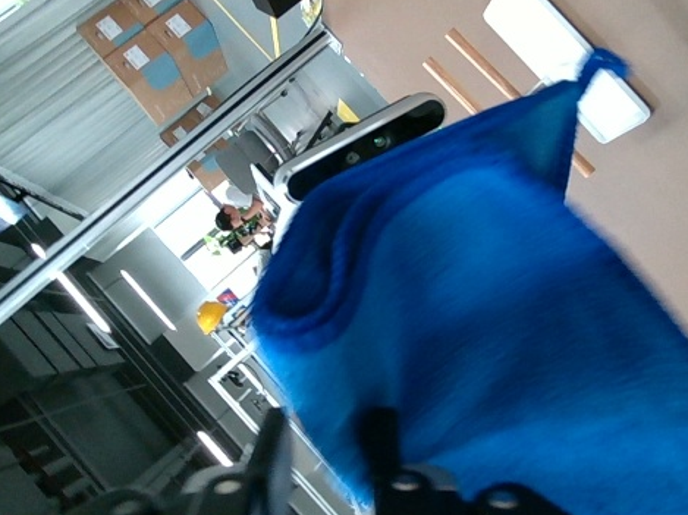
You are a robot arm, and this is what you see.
(1) how much to move the arm left or right and up or down so it lines up with the blue cloth at (530, 366)
Give it in inches.
Solution: right: 2.3 inches, up: 0.9 inches
